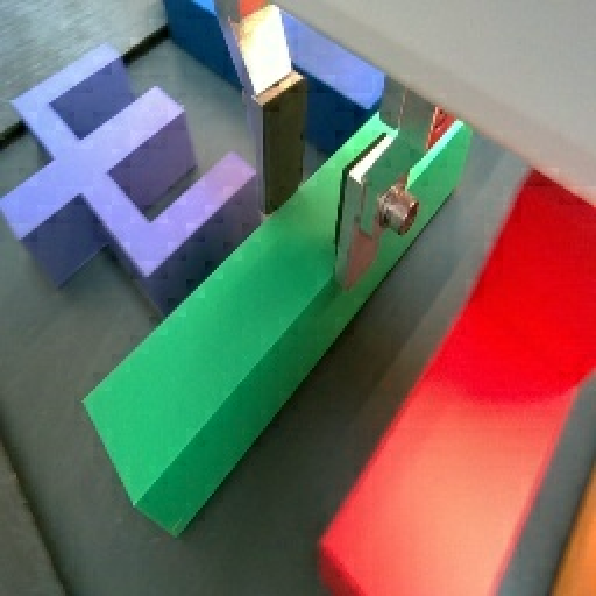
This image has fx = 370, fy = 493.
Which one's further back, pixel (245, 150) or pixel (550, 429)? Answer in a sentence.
Pixel (245, 150) is further away.
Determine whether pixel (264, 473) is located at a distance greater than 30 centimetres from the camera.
no
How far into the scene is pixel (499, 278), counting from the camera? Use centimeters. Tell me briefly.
Around 9.1 centimetres.
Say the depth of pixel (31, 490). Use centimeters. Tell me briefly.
15.2 centimetres or so.
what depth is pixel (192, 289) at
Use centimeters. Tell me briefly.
18.5 centimetres or so.
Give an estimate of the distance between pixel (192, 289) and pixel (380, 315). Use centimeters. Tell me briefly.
Estimated: 9.5 centimetres.
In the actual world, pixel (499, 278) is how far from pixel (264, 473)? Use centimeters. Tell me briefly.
Estimated: 10.5 centimetres.
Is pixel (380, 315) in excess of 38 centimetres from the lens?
no
